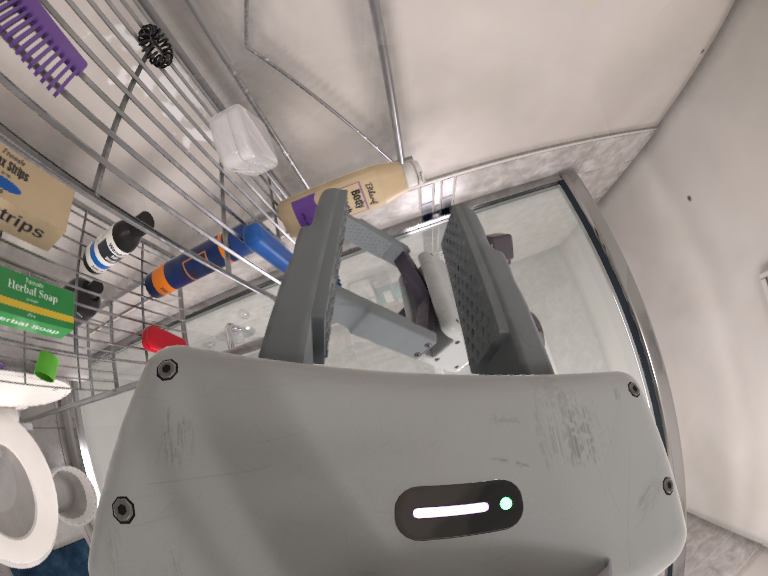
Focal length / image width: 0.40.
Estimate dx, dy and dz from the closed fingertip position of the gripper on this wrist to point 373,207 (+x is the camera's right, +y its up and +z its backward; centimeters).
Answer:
(-2.0, 7.0, -26.3)

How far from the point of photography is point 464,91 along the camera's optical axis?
0.401m

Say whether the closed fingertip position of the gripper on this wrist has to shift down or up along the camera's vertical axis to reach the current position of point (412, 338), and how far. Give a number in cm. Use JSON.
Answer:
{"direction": "down", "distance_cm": 7.3}

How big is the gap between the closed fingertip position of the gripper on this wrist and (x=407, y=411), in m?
0.112

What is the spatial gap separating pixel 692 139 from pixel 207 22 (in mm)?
1053

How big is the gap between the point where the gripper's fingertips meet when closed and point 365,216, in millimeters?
535

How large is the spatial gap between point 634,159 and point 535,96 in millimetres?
648

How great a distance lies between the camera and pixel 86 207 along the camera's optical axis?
290mm

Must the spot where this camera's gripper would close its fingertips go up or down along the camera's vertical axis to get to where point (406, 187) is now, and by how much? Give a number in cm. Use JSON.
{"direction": "up", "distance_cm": 9.5}

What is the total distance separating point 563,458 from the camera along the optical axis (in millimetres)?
40

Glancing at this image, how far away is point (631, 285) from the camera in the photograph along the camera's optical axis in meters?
0.606

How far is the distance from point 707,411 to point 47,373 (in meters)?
1.752

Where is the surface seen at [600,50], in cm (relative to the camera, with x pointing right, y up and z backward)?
(37.6, 41.2, -32.9)

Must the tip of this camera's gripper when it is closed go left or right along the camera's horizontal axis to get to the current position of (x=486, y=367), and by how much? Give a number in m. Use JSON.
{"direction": "right", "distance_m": 0.026}

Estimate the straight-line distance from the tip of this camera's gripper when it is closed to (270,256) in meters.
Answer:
0.179

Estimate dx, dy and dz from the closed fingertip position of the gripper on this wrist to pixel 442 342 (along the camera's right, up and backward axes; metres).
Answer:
(0.042, -0.082, -0.104)

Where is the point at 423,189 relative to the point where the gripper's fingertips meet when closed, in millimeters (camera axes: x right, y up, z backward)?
(78, 170, -488)

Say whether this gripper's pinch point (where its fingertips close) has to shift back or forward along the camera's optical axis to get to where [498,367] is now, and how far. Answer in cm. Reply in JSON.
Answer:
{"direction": "back", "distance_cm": 5.9}

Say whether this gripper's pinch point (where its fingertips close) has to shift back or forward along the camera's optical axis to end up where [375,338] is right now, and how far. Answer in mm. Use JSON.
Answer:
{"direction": "forward", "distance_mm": 68}

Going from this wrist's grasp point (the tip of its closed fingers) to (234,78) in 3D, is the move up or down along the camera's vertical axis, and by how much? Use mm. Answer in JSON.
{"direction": "up", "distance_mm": 183}
